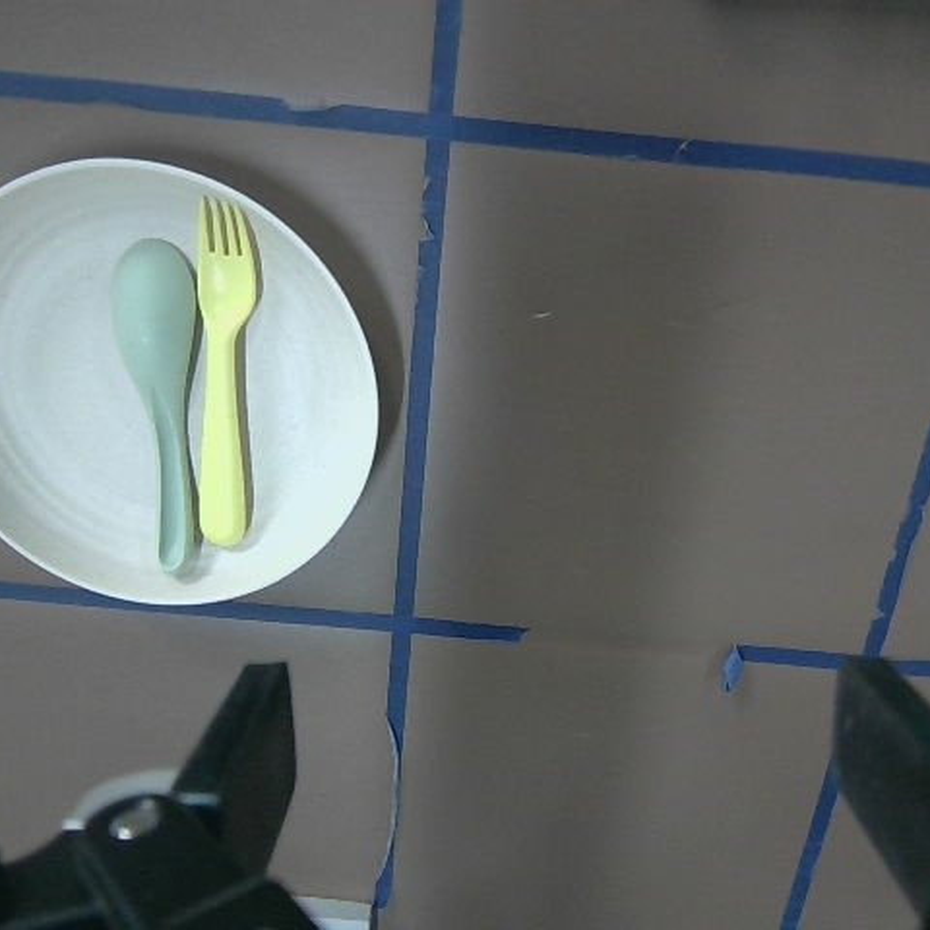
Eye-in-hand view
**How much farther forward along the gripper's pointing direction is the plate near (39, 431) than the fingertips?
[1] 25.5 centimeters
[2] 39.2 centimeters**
1

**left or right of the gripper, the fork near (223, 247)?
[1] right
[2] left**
2

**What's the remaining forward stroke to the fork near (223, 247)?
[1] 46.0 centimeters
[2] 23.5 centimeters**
2

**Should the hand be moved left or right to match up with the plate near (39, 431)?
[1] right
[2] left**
2

